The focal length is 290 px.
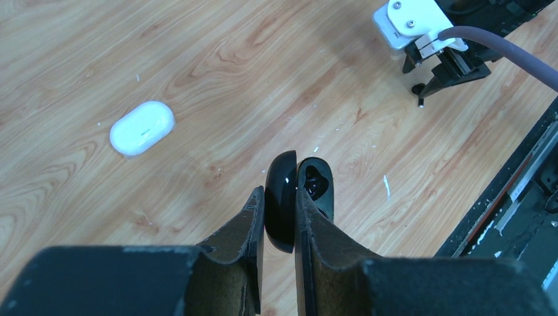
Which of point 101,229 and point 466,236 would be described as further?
point 466,236

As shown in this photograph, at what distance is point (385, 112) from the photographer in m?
0.378

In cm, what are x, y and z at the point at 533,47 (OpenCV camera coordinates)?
(39.7, -18.0, 44.7)

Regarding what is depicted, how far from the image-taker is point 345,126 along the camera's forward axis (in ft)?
1.191

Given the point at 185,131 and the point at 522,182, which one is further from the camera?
the point at 522,182

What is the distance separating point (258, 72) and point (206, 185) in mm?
149

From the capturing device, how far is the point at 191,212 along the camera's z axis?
0.314 m

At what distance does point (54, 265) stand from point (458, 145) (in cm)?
45.7

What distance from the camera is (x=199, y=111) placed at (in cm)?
32.5

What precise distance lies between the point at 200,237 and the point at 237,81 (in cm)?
18.4

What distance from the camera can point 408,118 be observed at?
385mm

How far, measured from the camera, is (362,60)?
377 millimetres

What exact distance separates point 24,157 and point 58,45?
0.404 ft

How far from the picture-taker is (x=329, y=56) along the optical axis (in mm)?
368

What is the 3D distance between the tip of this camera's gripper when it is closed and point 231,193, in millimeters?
186

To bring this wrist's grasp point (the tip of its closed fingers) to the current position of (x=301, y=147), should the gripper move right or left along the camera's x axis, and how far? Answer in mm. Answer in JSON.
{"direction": "right", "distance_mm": 22}

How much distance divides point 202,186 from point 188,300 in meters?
0.299

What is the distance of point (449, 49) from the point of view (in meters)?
0.258

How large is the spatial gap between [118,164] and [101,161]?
1.7 centimetres

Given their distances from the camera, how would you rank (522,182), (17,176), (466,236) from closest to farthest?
(17,176), (466,236), (522,182)

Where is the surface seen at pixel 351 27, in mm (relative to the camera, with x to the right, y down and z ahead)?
(90, -178, 379)

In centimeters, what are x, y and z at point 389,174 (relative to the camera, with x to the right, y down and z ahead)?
(13.8, 1.8, 37.1)

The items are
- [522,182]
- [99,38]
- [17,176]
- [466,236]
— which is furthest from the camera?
[522,182]

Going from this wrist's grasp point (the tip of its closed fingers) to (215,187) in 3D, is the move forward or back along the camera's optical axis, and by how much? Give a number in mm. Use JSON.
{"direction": "forward", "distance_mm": 172}

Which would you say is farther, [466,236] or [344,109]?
[466,236]

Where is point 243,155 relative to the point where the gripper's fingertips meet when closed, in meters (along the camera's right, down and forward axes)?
(-0.046, -0.023, 0.182)

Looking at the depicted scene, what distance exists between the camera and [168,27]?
32.6 cm
